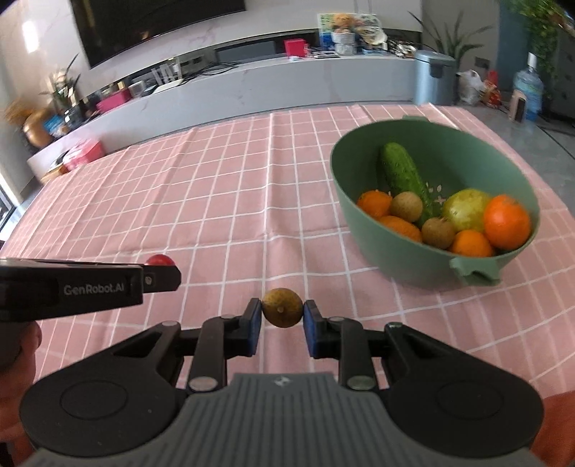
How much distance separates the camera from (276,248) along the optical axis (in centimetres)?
25.6

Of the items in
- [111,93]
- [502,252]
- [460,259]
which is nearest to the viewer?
[460,259]

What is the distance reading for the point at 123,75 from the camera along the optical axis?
1.417 meters

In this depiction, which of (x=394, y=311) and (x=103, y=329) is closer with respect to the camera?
(x=394, y=311)

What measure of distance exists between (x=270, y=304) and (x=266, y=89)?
1.591 meters

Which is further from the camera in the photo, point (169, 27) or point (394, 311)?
point (169, 27)

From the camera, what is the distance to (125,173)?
437mm

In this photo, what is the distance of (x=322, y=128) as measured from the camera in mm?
419

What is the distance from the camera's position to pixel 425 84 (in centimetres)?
110.0

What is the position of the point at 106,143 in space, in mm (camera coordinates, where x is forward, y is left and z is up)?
(1563, 1303, 732)

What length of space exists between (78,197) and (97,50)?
1.661 m

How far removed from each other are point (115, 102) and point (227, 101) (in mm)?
881

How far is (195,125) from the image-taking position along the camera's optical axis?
5.106 ft

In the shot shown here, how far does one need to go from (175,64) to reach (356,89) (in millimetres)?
1186

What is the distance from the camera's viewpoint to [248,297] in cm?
22.6

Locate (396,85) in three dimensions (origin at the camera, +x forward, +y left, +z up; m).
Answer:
(1.359, -0.704, 0.980)

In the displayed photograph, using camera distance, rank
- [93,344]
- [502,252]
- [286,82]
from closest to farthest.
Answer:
[502,252] < [93,344] < [286,82]

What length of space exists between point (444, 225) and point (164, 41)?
1953mm

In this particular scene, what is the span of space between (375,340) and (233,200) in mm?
267

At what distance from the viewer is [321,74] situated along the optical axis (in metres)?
1.347

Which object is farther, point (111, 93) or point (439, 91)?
point (111, 93)

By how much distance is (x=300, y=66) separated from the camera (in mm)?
1310

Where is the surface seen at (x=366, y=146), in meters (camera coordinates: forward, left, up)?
(0.253, -0.084, 0.098)
